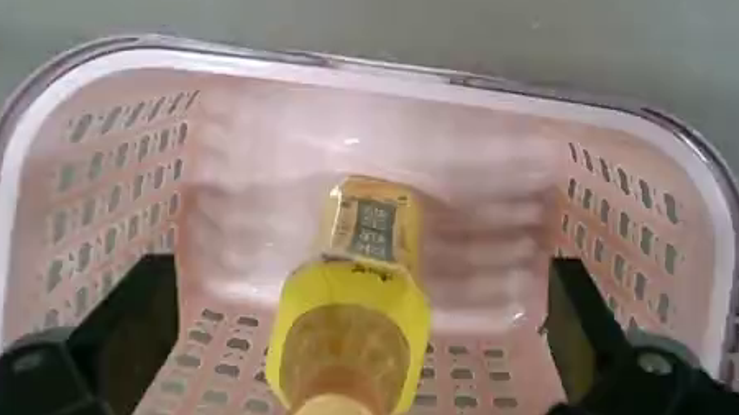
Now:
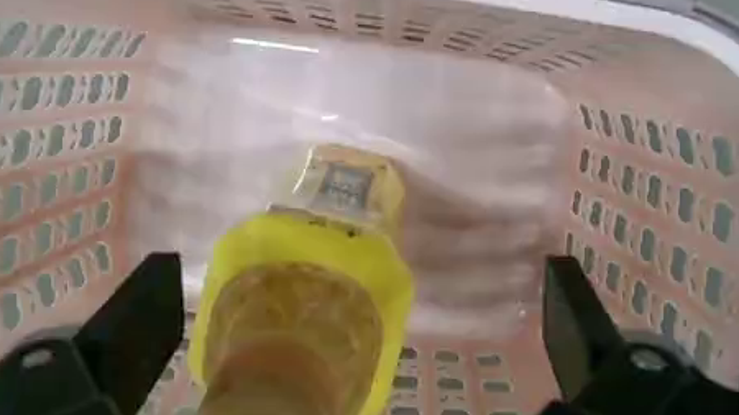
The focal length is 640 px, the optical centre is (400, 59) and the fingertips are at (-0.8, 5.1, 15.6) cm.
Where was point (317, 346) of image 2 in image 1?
[365, 368]
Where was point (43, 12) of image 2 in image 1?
[134, 99]
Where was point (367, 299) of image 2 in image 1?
[398, 329]
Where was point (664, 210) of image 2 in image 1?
[630, 241]
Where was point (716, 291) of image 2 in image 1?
[665, 312]
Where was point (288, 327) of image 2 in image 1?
[343, 355]
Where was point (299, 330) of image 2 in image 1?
[351, 357]
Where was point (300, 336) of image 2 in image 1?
[352, 361]
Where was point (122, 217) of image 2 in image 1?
[185, 238]
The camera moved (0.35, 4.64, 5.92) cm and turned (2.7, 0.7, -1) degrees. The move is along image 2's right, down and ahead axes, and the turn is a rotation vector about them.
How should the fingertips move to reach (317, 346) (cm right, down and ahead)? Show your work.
Match in image 1: (365, 368)
Lens distortion: small
Corrected for the turn = (365, 368) rotated by (-2.7, -0.7, 1) degrees = (350, 406)
Parallax in y = 406 - 346 = 60 px
Pixels from centre = 406 - 59 = 347 px
Depth = (focal length · move down - pixels from centre · move ahead) / parallax = (640 · 4.64 - 347 · 5.92) / 60 = (2969.6 - 2054.24) / 60 = 915.36 / 60 = 15.3 cm
Right of the camera = (x - centre x) · depth / focal length = (317 - 400) · 15.3 / 640 = -2.0 cm
Down from the camera = (y - centre y) · depth / focal length = (346 - 59) · 15.3 / 640 = 6.9 cm
From the fingertips = (right, down, depth) - fingertips = (-2.0, 6.9, 15.3) - (-0.8, 5.1, 15.6) = (-1.2, 1.8, -0.3) cm
Between the fingers? no
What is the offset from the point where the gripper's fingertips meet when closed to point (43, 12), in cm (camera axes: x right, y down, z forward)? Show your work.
Match in image 1: (134, 99)
Lens distortion: small
Corrected for the turn = (134, 99) rotated by (-2.7, -0.7, 1) degrees = (123, 125)
Parallax in y = 125 - 12 = 113 px
Pixels from centre = 125 - 59 = 66 px
Depth = (focal length · move down - pixels from centre · move ahead) / parallax = (640 · 4.64 - 66 · 5.92) / 113 = (2969.6 - 390.72) / 113 = 2578.88 / 113 = 22.8 cm
Right of the camera = (x - centre x) · depth / focal length = (43 - 400) · 22.8 / 640 = -12.7 cm
Down from the camera = (y - centre y) · depth / focal length = (12 - 59) · 22.8 / 640 = -1.7 cm
From the fingertips = (right, down, depth) - fingertips = (-12.7, -1.7, 22.8) - (-0.8, 5.1, 15.6) = (-11.9, -6.8, 7.2) cm
Between the fingers? no
